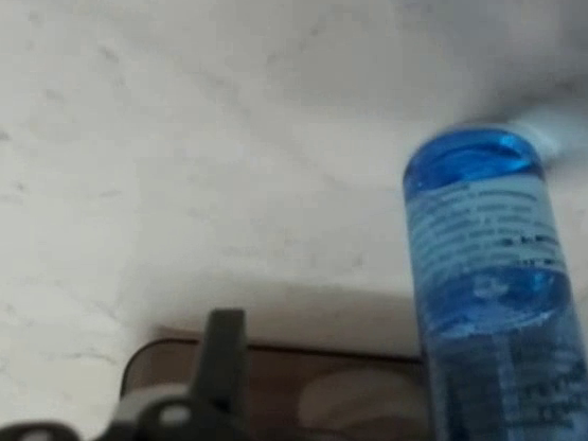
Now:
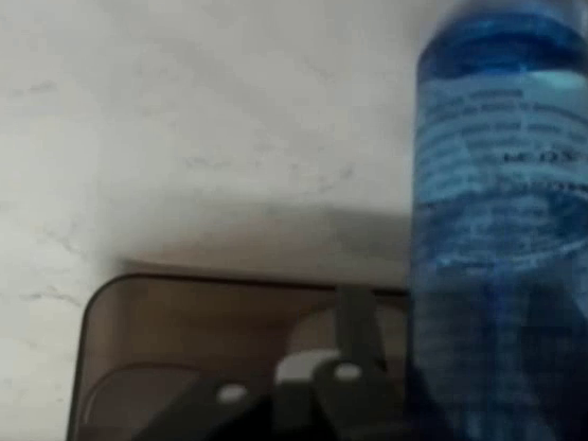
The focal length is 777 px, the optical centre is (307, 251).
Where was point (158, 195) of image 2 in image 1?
[194, 276]
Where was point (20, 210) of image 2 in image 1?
[76, 285]
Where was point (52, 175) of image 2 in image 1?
[107, 259]
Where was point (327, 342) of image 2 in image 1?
[334, 403]
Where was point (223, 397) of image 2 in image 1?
on the gripper
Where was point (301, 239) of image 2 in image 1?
[313, 313]
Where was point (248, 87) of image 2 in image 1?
[278, 196]
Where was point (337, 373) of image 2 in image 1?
on the gripper
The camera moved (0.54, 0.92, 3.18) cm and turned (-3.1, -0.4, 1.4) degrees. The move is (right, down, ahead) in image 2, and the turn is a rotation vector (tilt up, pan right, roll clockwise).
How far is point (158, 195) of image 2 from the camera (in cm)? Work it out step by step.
In image 1: (194, 276)
Lens distortion: small
Corrected for the turn = (194, 276) rotated by (3.1, 0.4, -1.4) degrees = (200, 237)
Shift in x = 200 − 158 = 42 px
Pixels from centre = 200 − 307 = -107 px
Depth = (focal length × move right − pixels from centre × move ahead) / shift = (777 × 0.54 − (-107) × 3.18) / 42 = (419.58 − (-340.26)) / 42 = 759.84 / 42 = 18.1 cm
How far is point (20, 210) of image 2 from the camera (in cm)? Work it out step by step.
In image 1: (76, 285)
Lens distortion: small
Corrected for the turn = (76, 285) rotated by (3.1, 0.4, -1.4) degrees = (83, 248)
Shift in x = 83 − 20 = 63 px
Pixels from centre = 83 − 307 = -224 px
Depth = (focal length × move right − pixels from centre × move ahead) / shift = (777 × 0.54 − (-224) × 3.18) / 63 = (419.58 − (-712.32)) / 63 = 1131.9 / 63 = 18.0 cm
